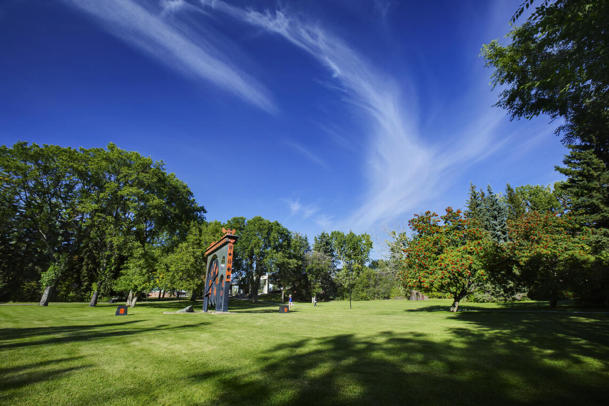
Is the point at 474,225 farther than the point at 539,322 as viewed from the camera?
Yes

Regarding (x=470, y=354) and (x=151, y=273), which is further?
(x=151, y=273)

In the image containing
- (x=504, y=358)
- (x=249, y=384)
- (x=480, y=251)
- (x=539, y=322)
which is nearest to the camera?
(x=249, y=384)

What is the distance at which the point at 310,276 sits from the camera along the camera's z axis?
50125 mm

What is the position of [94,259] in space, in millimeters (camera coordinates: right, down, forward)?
(-29210, 7926, 35875)

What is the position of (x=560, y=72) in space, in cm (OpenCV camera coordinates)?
(649, -332, 654)

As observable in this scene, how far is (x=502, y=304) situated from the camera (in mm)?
22984

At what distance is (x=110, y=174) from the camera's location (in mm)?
28594

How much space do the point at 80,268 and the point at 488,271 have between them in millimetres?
46838

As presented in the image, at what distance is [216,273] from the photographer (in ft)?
64.7

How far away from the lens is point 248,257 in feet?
145

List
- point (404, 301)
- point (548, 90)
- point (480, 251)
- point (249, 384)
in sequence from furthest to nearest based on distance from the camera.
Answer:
point (404, 301)
point (480, 251)
point (548, 90)
point (249, 384)

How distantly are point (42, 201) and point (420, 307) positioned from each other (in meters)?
38.5

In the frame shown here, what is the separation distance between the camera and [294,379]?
4.36 metres

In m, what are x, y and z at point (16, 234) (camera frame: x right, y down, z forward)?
(-34.55, 3.75, 30.88)

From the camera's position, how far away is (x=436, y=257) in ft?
56.5

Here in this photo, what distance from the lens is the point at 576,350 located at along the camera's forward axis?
231 inches

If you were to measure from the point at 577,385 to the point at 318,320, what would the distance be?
10967 millimetres

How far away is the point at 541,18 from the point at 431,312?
17037mm

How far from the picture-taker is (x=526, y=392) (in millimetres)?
3721

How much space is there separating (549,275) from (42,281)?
1602 inches

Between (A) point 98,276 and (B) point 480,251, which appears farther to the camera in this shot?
(A) point 98,276

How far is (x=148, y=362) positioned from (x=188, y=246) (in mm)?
25642
